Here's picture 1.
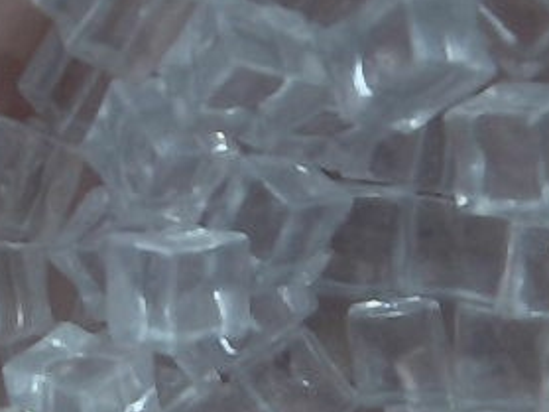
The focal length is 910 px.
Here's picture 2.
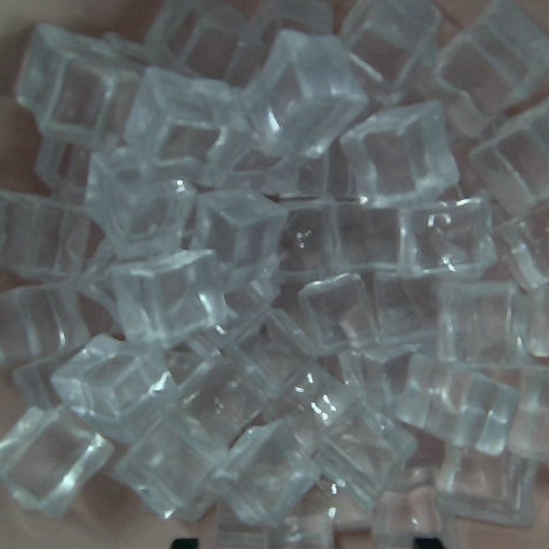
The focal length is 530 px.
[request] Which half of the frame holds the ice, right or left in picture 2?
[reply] Left.
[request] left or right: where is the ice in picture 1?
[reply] Left.
